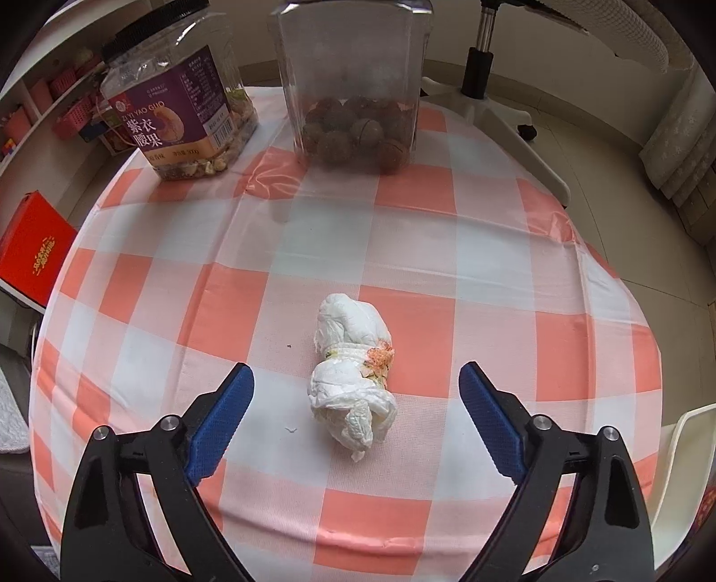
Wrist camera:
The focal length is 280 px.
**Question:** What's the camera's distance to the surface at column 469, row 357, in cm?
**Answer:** Roughly 14.0 centimetres.

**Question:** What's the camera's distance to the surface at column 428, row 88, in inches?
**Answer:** That's 23.4 inches.

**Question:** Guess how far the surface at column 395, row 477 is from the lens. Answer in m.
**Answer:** Depth: 0.116 metres.

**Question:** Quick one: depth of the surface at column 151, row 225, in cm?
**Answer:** 18.7 centimetres or so.

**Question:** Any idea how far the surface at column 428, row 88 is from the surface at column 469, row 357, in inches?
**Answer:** ~30.2 inches

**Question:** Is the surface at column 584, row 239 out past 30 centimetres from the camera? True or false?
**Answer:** True.

